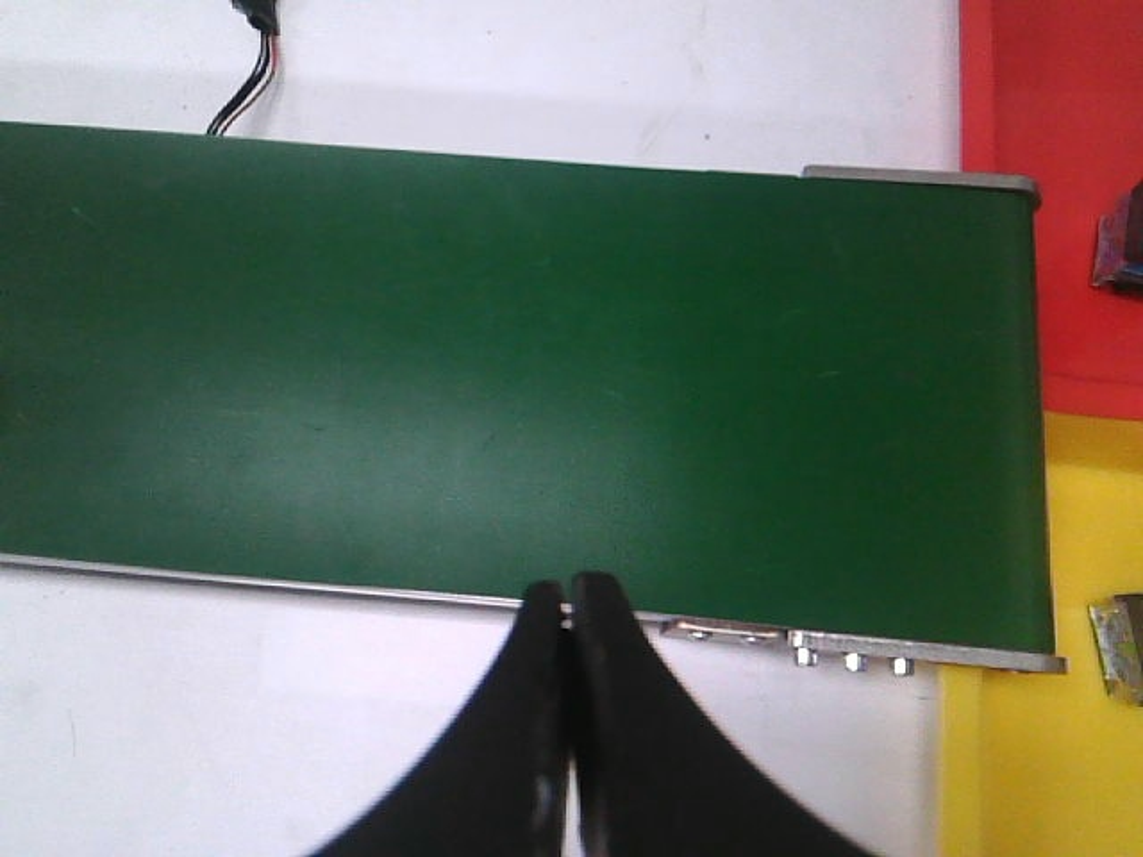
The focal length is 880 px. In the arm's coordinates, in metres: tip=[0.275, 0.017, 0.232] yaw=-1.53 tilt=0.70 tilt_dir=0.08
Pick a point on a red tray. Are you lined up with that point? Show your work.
Red tray: at (1049, 66)
Going straight down, the gripper lands at: (607, 686)
Gap right in the picture: about 0.199 m
Gap up in the picture: about 0.253 m
Picture right, in the arm's axes = (cos(yaw), sin(yaw)) = (cos(-1.53), sin(-1.53)) = (0.041, -0.999)
Picture up, in the arm's axes = (-sin(yaw), cos(yaw)) = (0.999, 0.041)
Move = gap right * picture right + gap up * picture up = 0.199 * (0.041, -0.999) + 0.253 * (0.999, 0.041) = (0.261, -0.188) m
Goal = tip + move = (0.275, 0.017) + (0.261, -0.188) = (0.536, -0.171) m
Length of the move = sqrt(0.261^2 + (-0.188)^2) = 0.322 m
Lined up (within 0.02 m)? 0.322 >= 0.02, so no
